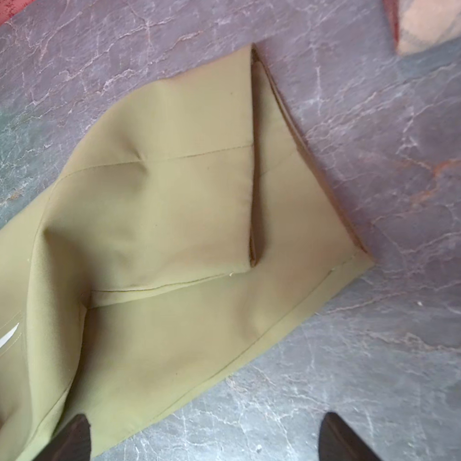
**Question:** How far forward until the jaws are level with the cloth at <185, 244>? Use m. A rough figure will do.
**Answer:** 0.13 m.

